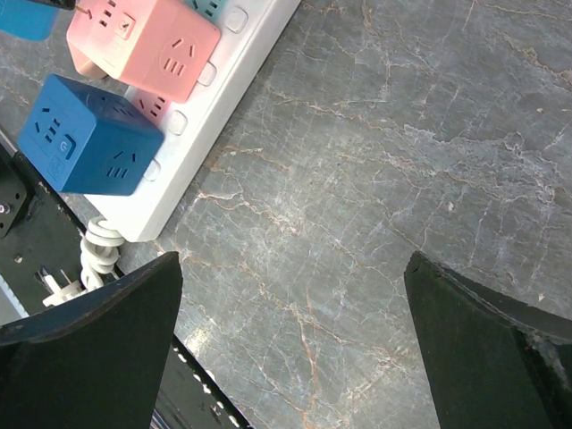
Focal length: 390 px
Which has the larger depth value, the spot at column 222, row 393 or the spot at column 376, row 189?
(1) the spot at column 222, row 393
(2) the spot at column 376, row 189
1
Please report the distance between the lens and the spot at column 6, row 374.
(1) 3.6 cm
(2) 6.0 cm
2
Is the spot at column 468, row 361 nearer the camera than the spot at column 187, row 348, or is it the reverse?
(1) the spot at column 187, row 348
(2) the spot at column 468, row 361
2
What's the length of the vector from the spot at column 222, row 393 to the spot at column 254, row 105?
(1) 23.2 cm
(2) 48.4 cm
1
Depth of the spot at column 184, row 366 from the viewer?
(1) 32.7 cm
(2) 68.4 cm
1
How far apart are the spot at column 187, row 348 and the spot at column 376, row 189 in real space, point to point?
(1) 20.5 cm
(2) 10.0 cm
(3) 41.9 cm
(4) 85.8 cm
1
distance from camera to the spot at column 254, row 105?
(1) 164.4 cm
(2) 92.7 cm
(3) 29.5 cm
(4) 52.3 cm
3
